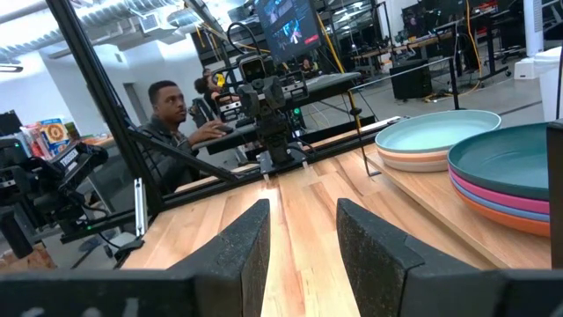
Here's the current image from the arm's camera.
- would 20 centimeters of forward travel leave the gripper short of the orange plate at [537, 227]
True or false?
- false
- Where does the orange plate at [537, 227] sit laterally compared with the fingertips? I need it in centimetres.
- 19.7 centimeters right
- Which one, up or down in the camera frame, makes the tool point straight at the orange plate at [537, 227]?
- down
